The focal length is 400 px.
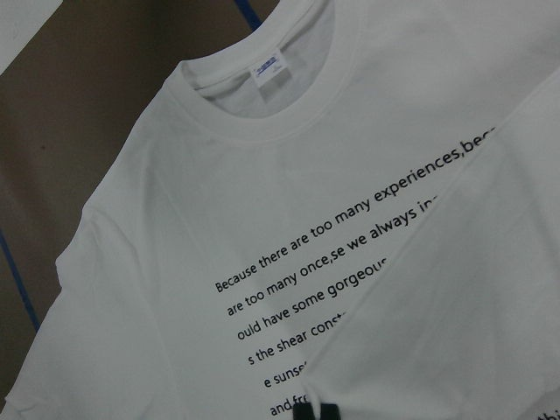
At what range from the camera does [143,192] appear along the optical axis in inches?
15.62

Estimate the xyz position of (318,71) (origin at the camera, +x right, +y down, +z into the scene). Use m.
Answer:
(0.030, -0.110, 0.323)

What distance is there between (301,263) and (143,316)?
178mm

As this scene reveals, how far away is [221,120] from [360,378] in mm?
245

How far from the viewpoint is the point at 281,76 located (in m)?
0.34

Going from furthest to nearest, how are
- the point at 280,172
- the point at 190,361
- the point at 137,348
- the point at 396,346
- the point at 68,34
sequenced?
1. the point at 68,34
2. the point at 137,348
3. the point at 190,361
4. the point at 280,172
5. the point at 396,346

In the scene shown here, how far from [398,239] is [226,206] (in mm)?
150

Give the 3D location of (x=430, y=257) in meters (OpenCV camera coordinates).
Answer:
(0.093, 0.031, 0.252)

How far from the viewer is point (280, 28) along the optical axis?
0.34m

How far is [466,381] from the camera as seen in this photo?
233 mm

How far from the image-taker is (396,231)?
0.30 metres

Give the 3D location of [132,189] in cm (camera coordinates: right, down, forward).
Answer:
(-14.7, -1.9, 40.2)

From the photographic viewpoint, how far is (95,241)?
42.3 cm

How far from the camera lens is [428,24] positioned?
29.0cm

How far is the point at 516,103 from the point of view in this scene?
0.866 ft

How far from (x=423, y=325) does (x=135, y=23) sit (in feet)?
1.23

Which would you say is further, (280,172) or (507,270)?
(280,172)

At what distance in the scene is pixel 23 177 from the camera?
467 millimetres

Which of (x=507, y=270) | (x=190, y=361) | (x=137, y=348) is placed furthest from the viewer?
(x=137, y=348)

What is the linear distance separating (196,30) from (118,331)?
30.4 cm

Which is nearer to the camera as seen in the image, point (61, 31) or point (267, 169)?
point (267, 169)

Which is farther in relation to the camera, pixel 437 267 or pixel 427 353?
pixel 437 267

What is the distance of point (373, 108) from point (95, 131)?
0.940ft
